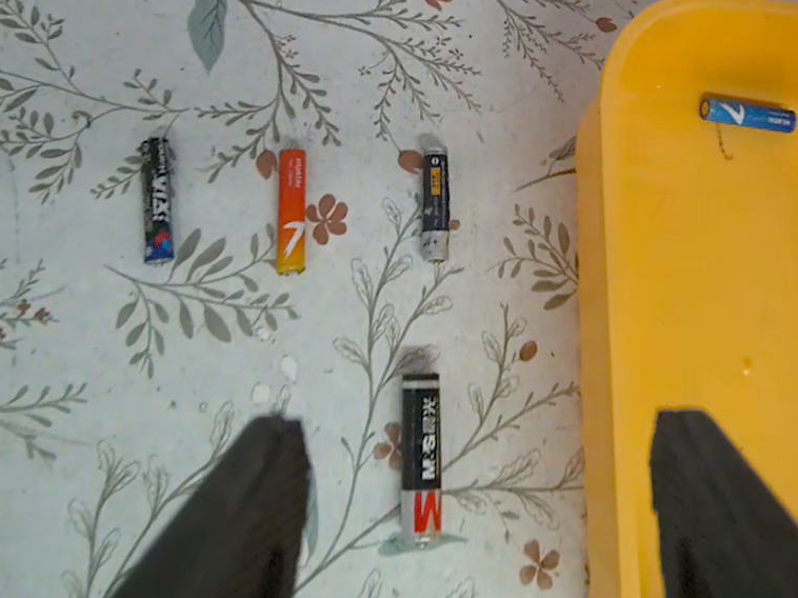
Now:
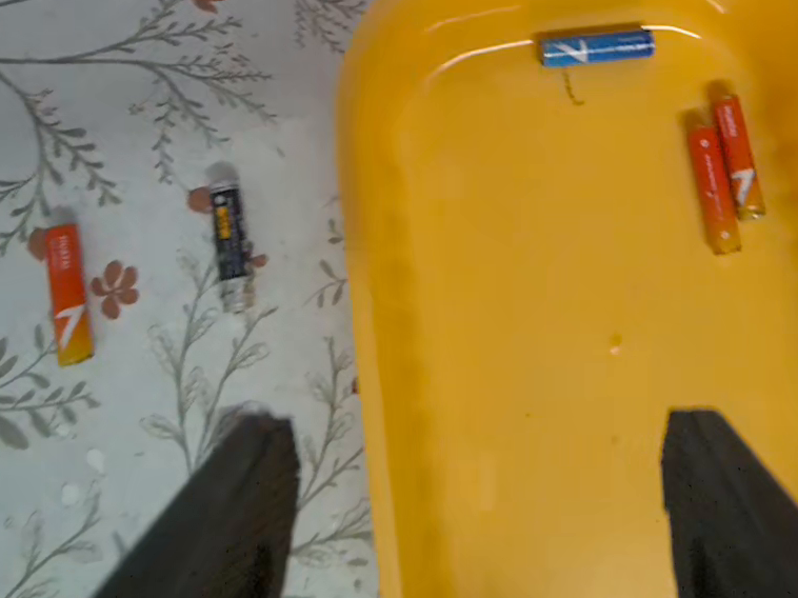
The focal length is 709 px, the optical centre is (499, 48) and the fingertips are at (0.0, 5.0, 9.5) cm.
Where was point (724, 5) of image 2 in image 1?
out of view
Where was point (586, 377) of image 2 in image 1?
[724, 389]
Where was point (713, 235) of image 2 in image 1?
out of view
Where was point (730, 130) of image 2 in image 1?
out of view
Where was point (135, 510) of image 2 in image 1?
[318, 421]
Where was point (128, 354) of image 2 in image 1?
[331, 278]
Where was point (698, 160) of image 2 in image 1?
out of view
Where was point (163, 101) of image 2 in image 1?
[388, 70]
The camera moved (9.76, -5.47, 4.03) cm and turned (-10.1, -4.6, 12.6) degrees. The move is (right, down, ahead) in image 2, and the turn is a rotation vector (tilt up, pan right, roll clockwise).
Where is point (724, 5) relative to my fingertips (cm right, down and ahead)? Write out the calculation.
Match in image 1: out of view, so can't triangulate
Depth ≈ 25.5 cm
Right of the camera = (x - centre x) · depth / focal length = (724 - 499) · 25.5 / 709 = 8.1 cm
Down from the camera = (y - centre y) · depth / focal length = (5 - 48) · 25.5 / 709 = -1.5 cm
From the fingertips = (right, down, depth) - fingertips = (8.1, -1.5, 25.5) - (0.0, 5.0, 9.5) = (8.1, -6.5, 16.0) cm
Between the fingers? no
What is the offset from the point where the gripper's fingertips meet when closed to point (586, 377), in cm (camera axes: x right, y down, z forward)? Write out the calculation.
Match in image 1: (724, 389)
Lens distortion: small
With the camera's turn undone = (724, 389) rotated by (10.1, 4.6, -12.6) degrees = (827, 195)
Disparity in x = 827 - 586 = 241 px
Pixels from centre = 827 - 499 = 328 px
Depth = (focal length · move right - pixels from centre · move ahead) / disparity = (709 · 9.76 - 328 · 4.03) / 241 = (6919.84 - 1321.84) / 241 = 5598 / 241 = 23.2 cm
Right of the camera ≈ 2.9 cm
Down from the camera ≈ 10.1 cm
From the fingertips = (right, down, depth) - fingertips = (2.9, 10.1, 23.2) - (0.0, 5.0, 9.5) = (2.9, 5.1, 13.7) cm
Between the fingers? no
